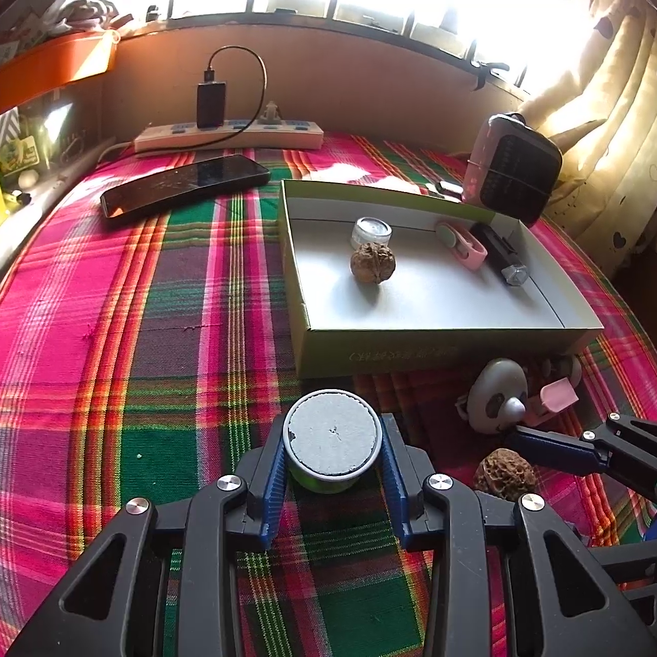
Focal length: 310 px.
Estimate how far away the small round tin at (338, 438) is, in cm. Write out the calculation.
Physical size ~ 3.4 cm
Edge pixels: (285, 451), (382, 428)
Size in pixels = sqrt((382 - 285)**2 + (451 - 428)**2) = 100 px
Distance from the camera = focal length * physical size / size in pixels = 310 * 3.4 / 100 = 10.5 cm
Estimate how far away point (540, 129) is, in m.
0.42
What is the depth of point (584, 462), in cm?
10.5
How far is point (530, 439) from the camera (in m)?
0.13
